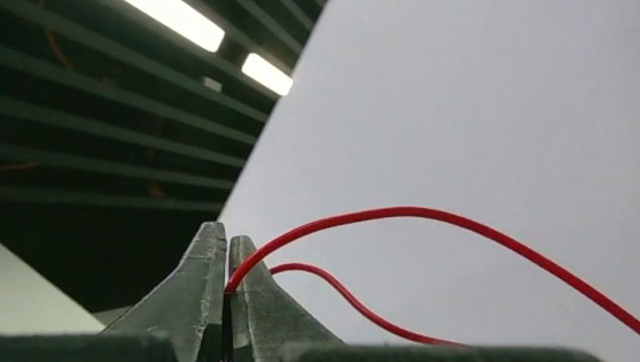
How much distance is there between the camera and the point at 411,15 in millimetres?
698

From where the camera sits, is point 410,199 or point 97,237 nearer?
point 410,199

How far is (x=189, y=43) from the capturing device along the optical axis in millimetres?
2337

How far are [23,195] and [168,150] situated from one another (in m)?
0.811

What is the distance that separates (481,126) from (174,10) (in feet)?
5.784

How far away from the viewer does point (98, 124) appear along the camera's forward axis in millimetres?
2082

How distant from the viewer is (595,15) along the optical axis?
648 millimetres

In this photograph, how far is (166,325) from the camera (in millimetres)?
83

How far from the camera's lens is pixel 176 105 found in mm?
2488

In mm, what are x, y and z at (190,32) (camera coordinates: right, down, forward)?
(-533, -607, 2313)

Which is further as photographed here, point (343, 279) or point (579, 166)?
point (343, 279)

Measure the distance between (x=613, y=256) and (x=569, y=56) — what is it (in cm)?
21.0

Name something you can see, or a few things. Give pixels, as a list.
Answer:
- red cable (458, 221)

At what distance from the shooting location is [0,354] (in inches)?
1.25

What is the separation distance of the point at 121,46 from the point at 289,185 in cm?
152.9

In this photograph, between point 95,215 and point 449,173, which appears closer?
point 449,173

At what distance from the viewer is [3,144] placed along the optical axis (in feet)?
5.764

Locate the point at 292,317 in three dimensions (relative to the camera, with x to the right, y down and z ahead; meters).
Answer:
(-0.005, 0.021, 0.090)
